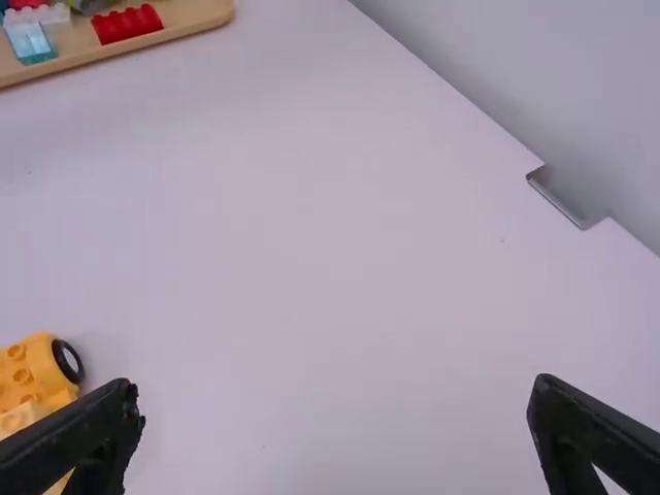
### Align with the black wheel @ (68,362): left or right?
left

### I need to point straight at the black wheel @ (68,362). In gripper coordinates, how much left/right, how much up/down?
15.3 cm to the left / 8.5 cm down

